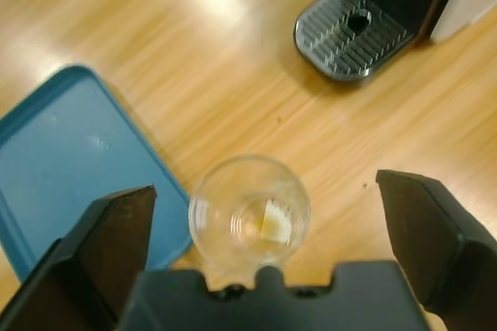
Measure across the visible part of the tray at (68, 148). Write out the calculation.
Physical size ≈ 17.7 cm
Opposite edges: (4, 250), (148, 142)
Apparent size = √((148 − 4)² + (250 − 142)²) = 180 px
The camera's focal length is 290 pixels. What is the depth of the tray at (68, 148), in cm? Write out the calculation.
Distance = focal length × physical size / apparent size = 290 × 17.7 / 180 = 28.5 cm
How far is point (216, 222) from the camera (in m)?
0.246
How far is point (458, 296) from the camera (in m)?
0.080
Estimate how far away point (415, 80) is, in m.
0.250
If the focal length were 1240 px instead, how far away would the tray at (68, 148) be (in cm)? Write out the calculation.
Distance = focal length × physical size / apparent size = 1240 × 17.7 / 180 = 121.9 cm
